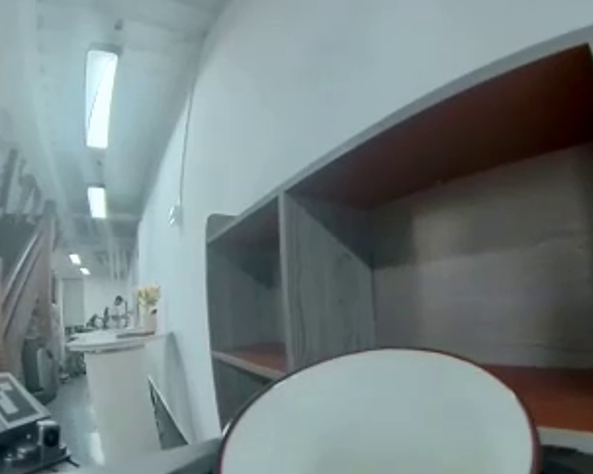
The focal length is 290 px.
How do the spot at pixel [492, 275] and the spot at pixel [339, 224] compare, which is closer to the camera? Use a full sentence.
Depth-wise, of the spot at pixel [492, 275] and the spot at pixel [339, 224], the nearer is the spot at pixel [492, 275].
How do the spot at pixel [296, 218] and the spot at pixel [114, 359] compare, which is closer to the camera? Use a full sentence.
Depth-wise, of the spot at pixel [296, 218] and the spot at pixel [114, 359], the nearer is the spot at pixel [296, 218].
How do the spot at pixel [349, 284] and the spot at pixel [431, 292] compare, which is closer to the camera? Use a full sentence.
Depth-wise, of the spot at pixel [349, 284] and the spot at pixel [431, 292], the nearer is the spot at pixel [431, 292].
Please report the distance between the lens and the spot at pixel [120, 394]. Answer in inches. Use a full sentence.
From the look of it, the spot at pixel [120, 394] is 47.1 in from the camera.
